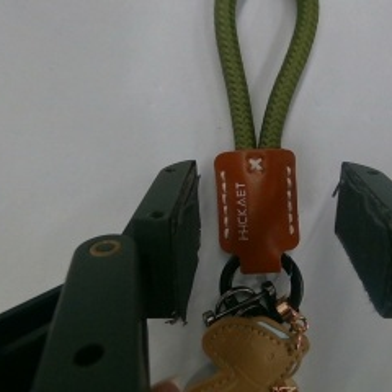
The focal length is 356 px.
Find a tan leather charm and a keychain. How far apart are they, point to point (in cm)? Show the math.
Tan leather charm: pixel (255, 353), depth ≈ 11.2 cm
Keychain: pixel (257, 206), depth ≈ 11.0 cm
Offset across the image ≈ 4.7 cm
Depth offset = 11.2 - 11.0 = 0.2 cm
Distance = √(offset across the image² + depth offset²) = √(4.7² + 0.2²) = 4.7 cm
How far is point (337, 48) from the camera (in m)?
0.12
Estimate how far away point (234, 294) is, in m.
0.12
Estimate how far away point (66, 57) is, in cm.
11.1
